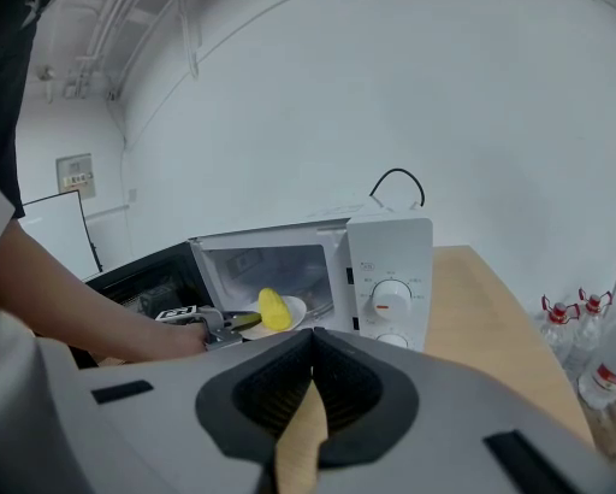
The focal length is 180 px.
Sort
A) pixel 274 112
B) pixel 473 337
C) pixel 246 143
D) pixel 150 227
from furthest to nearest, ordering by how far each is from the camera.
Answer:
1. pixel 150 227
2. pixel 246 143
3. pixel 274 112
4. pixel 473 337

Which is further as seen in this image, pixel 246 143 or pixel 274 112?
pixel 246 143

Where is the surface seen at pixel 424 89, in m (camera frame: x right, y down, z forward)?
(0.394, -0.534, 0.423)

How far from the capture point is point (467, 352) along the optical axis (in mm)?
213

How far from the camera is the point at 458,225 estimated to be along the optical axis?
0.53 metres

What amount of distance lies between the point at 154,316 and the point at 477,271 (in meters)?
0.76

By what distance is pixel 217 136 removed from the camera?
834 mm

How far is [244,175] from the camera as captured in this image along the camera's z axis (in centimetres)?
83.8

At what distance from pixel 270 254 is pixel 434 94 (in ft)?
2.56

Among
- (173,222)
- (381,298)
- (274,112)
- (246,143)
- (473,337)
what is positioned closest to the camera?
(381,298)

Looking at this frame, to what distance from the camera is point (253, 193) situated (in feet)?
2.79

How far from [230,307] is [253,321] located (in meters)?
0.11

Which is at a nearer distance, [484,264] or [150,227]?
[484,264]

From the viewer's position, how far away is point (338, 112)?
57.2 centimetres

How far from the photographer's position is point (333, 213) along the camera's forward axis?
226mm

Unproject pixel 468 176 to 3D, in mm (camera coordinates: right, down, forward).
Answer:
(549, -235, 465)

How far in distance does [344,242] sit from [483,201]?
0.65m

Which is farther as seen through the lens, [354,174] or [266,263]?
[354,174]

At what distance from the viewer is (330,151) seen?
2.092 ft

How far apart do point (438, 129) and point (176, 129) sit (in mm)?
1511

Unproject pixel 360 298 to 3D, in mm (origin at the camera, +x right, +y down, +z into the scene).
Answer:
(55, 55, 184)

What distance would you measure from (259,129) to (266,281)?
67.5cm

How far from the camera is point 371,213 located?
192 millimetres
